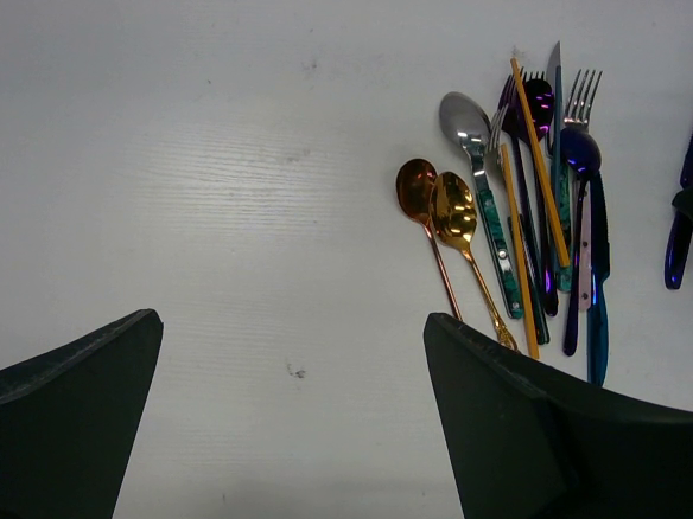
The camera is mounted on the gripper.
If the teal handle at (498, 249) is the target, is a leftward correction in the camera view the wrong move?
yes
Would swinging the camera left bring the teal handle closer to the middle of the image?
no
